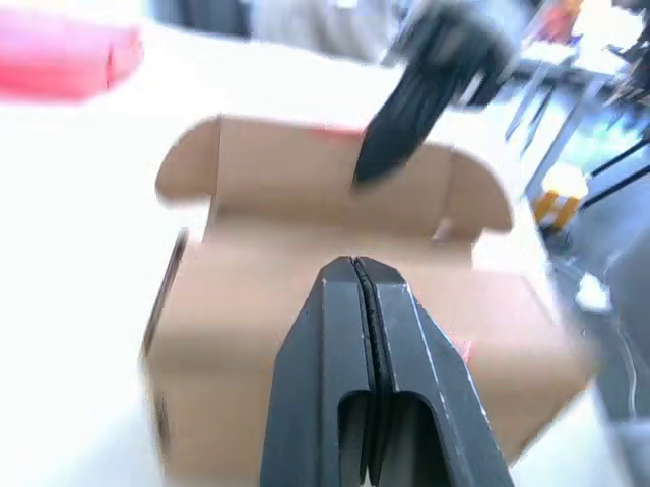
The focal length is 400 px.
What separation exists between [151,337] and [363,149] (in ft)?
0.512

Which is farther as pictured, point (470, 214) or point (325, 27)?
point (325, 27)

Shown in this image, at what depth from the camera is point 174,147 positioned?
9.19 inches

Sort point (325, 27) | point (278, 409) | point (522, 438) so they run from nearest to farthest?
point (278, 409) < point (522, 438) < point (325, 27)

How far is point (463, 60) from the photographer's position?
8.02 inches

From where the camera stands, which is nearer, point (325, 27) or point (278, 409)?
point (278, 409)

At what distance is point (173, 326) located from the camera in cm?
11.3

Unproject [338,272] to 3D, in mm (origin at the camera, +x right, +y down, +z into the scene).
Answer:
(3, 5, 77)

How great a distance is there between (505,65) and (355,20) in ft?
2.483

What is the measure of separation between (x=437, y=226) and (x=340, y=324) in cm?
21.1

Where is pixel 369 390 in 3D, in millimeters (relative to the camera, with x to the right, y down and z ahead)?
(6, 20, 54)

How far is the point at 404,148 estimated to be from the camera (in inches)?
8.77

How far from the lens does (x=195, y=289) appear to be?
0.122m

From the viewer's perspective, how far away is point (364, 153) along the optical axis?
225 mm

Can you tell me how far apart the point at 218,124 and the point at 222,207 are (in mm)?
50

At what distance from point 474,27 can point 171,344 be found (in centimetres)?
19.9

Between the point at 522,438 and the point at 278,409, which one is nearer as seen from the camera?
the point at 278,409

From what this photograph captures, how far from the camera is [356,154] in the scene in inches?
9.39

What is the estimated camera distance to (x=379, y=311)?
0.066 meters

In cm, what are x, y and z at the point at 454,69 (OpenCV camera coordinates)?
(6.8, -9.2, 20.7)

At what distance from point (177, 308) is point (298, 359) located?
69 mm

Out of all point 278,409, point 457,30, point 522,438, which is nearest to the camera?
point 278,409

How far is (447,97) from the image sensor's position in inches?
8.41
